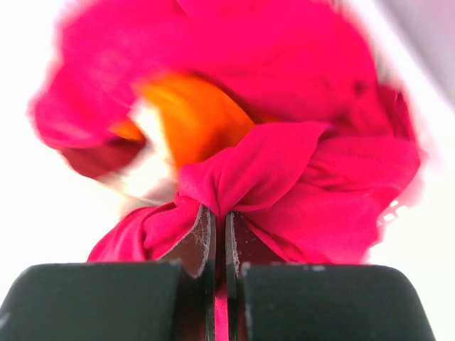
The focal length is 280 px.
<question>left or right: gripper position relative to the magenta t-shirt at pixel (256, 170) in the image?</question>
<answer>left</answer>
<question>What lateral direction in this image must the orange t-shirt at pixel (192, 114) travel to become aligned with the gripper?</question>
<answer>right</answer>
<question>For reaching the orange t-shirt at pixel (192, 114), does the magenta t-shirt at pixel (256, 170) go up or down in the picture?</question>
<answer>up</answer>
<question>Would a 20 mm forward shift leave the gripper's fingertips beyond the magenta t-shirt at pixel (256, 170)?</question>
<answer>yes</answer>
